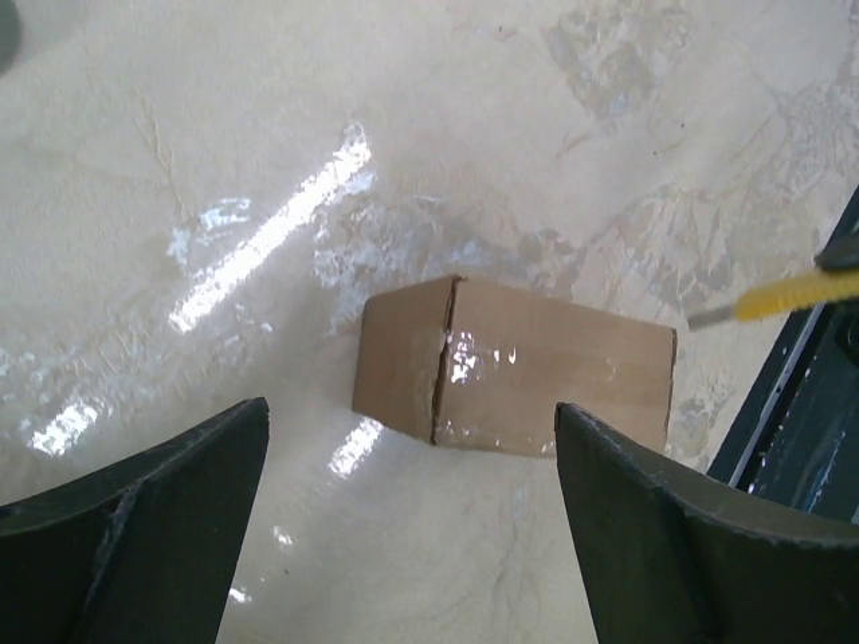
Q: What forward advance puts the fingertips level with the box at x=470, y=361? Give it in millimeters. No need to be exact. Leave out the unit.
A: 34
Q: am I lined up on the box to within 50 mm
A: Yes
